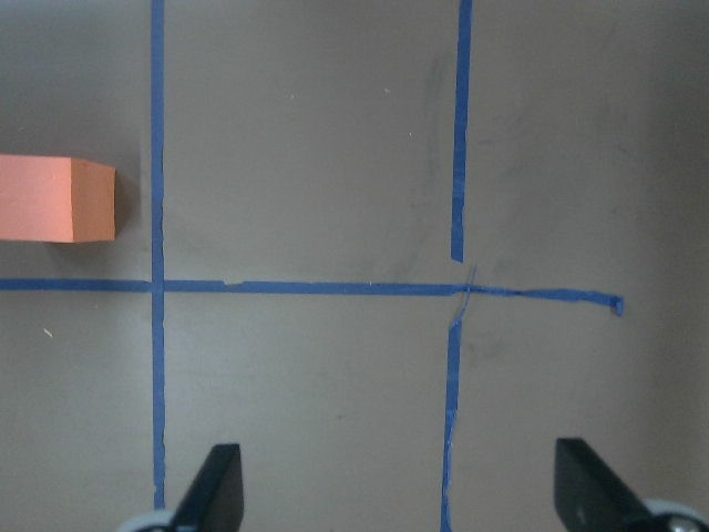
### Is point 684,307 in excess of 20 centimeters from the lens?
yes

### How far is point 474,33 away from point 202,491? Roughly is fine.
38 centimeters

### Find the depth of point 174,70. Roughly is fine.
40 centimeters

### Which is the more distant of point 622,252 and point 202,491?
point 622,252

### How far is point 177,305 from me, looking through this camera? Roughly is fine.
42 centimeters

### What depth would a depth sensor at the camera report for point 646,19? Roughly is fine.
39 centimeters

